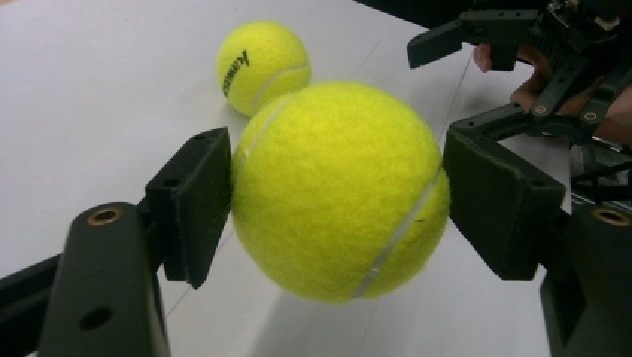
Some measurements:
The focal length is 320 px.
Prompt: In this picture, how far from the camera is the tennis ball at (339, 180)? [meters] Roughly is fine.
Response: Approximately 0.09 m.

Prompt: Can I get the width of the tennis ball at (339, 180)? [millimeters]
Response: Best guess: 66 mm.

